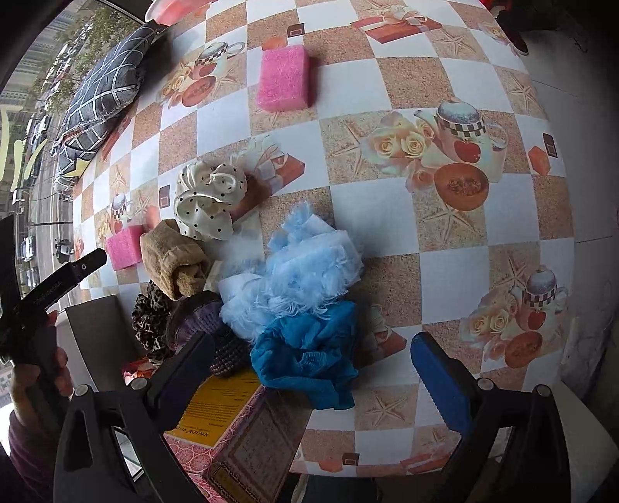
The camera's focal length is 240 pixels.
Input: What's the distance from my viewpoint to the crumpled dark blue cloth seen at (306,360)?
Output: From the viewpoint of this photo, the crumpled dark blue cloth seen at (306,360) is 15.8 cm away.
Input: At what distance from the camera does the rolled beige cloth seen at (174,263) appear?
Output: The rolled beige cloth seen at (174,263) is at a depth of 18.0 cm.
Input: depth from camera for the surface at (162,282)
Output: The range from the camera to the surface at (162,282) is 19.1 cm.
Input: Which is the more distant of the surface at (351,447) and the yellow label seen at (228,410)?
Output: For the surface at (351,447) versus the yellow label seen at (228,410), the deeper object is the surface at (351,447).
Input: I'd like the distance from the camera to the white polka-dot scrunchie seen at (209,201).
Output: Along the camera's viewing axis, the white polka-dot scrunchie seen at (209,201) is 16.6 cm out.
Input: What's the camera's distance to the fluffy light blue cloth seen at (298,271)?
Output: The fluffy light blue cloth seen at (298,271) appears at a camera distance of 16.4 cm.
